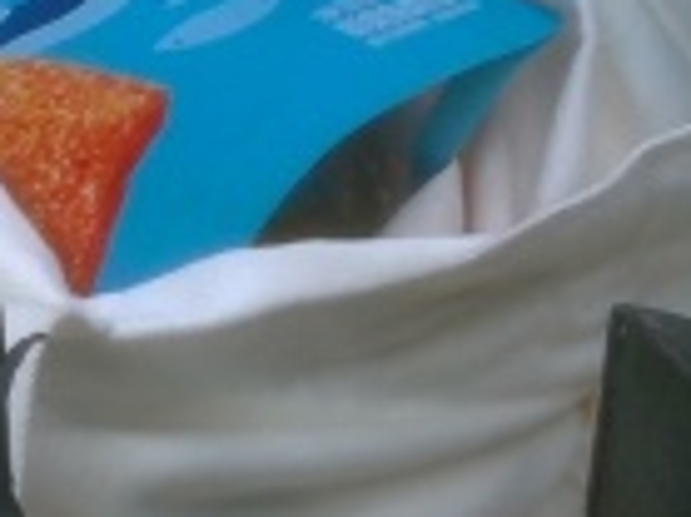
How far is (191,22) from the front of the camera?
0.735 feet

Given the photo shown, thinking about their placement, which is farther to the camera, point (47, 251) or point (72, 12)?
point (72, 12)

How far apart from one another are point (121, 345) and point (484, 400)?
2.57 inches

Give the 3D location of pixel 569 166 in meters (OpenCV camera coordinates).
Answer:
(0.045, -0.019, 0.232)

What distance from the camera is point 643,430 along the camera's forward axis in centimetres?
9.7

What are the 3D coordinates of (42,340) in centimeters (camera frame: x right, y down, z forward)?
(-4.0, 1.1, 13.9)

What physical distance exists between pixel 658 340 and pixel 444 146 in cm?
13.3

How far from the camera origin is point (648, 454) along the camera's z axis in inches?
3.79

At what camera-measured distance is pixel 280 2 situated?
0.751 feet

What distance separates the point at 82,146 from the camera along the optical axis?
19.8 cm

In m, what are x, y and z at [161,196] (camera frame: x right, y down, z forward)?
(-0.032, -0.011, 0.187)

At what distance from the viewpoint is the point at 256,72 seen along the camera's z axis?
207 millimetres

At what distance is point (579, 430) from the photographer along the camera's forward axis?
200 mm

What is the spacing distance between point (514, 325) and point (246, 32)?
0.279ft

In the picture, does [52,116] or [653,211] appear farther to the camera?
[52,116]

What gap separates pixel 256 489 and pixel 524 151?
107 mm

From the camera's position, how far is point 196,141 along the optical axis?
0.632 feet

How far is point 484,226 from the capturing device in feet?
0.770

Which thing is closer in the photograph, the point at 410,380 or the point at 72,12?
the point at 410,380

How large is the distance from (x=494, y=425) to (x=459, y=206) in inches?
2.42

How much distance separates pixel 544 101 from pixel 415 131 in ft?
0.107
